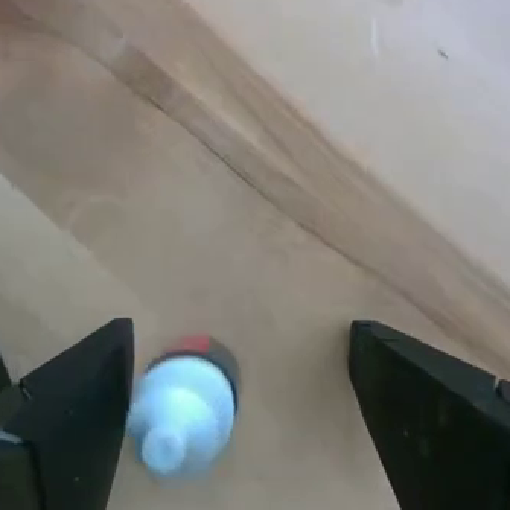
1. Work out how far left or right the small bottle is from the claw. (in inches) Digits only. Positive means right.
-0.5
